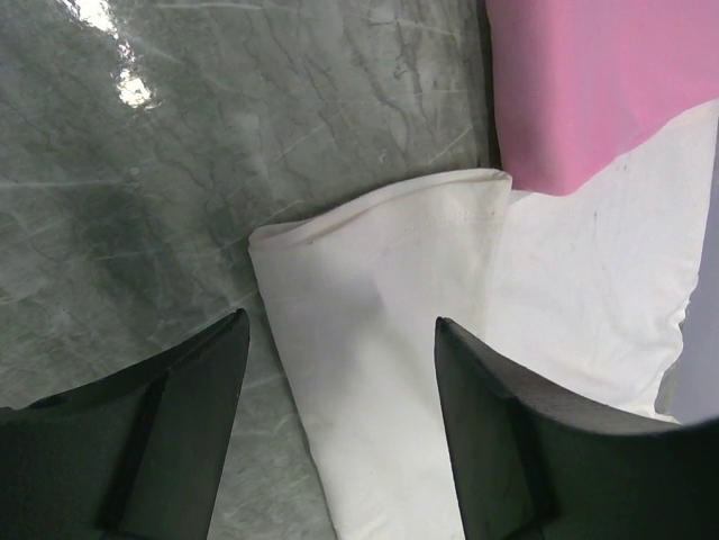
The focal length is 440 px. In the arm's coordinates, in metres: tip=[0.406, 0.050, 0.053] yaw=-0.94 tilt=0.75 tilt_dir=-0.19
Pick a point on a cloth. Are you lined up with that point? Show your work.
Cloth: pixel (592, 73)
Where the gripper would land, going straight down: (295, 290)
Error right in the image ≈ 0.118 m
Error up in the image ≈ 0.081 m
Image right, in the arm's axes = (cos(yaw), sin(yaw)) = (cos(-0.94), sin(-0.94)) = (0.590, -0.808)
Image up, in the arm's axes = (-sin(yaw), cos(yaw)) = (0.808, 0.590)
Move = error right · image right + error up · image up = 0.118 · (0.590, -0.808) + 0.081 · (0.808, 0.590) = (0.135, -0.048) m
New position = tip + move = (0.406, 0.050) + (0.135, -0.048) = (0.541, 0.002) m
Distance to move = √(0.135² + (-0.048)²) = 0.143 m
Lined up (within 0.02 m)? 0.143 ≥ 0.02, so no
